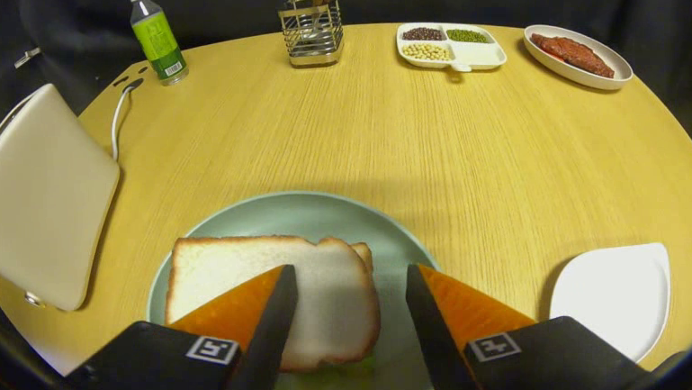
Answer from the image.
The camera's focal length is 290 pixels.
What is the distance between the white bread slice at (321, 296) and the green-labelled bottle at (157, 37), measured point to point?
508 mm
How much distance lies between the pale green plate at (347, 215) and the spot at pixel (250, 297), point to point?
104 mm
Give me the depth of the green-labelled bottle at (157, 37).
350 mm
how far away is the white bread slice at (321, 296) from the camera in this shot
150 mm
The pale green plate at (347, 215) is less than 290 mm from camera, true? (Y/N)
Y
